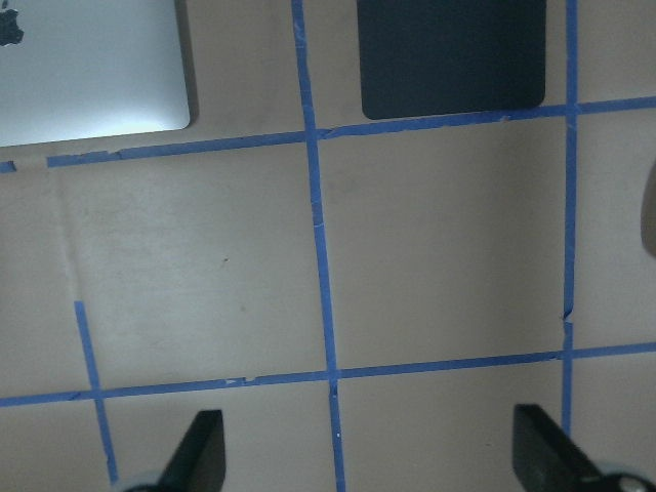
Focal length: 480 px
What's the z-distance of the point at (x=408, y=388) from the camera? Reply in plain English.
Its depth is about 49.3 centimetres.
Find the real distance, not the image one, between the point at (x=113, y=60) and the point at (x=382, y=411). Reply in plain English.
It's about 42.6 centimetres.
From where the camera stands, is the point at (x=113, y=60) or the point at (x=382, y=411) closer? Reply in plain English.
It looks like the point at (x=113, y=60) is nearer.
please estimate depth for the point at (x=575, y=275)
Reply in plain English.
The point at (x=575, y=275) sits about 46.5 centimetres away.
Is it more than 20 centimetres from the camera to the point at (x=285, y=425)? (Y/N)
Y
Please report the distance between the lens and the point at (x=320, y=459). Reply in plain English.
That's 51.2 centimetres.
